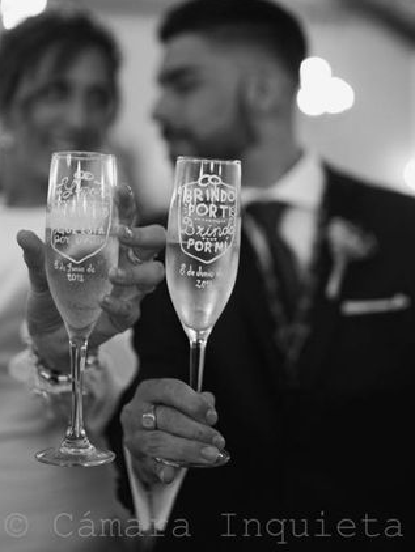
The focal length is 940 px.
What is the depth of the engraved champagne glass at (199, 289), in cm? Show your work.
Edge pixels: (201, 158), (201, 392)
True size ≈ 25.5 cm
Size in the image = 392 - 158 = 234 px
Distance from the camera = focal length × true size / size in the image = 940 × 25.5 / 234 = 102.4 cm
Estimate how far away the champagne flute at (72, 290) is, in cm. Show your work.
Edge pixels: (84, 151), (74, 466)
True size ≈ 33.9 cm
Size in the image = √((84 - 74)² + (466 - 151)²) = 315 px
Distance from the camera = focal length × true size / size in the image = 940 × 33.9 / 315 = 101.2 cm
